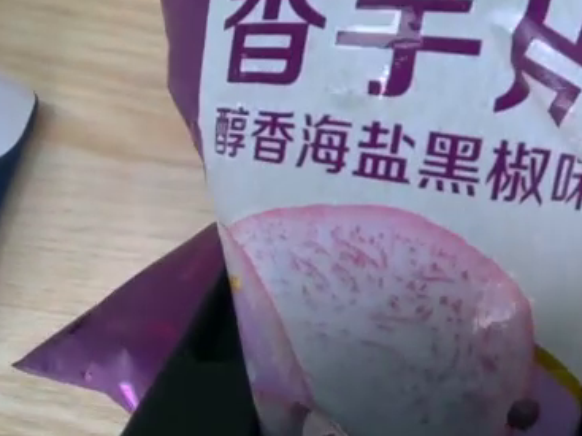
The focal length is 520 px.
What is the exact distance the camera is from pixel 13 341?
0.632 ft

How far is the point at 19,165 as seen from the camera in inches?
8.47

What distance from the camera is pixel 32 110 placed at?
0.217 meters

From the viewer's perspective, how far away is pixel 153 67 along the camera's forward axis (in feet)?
0.701
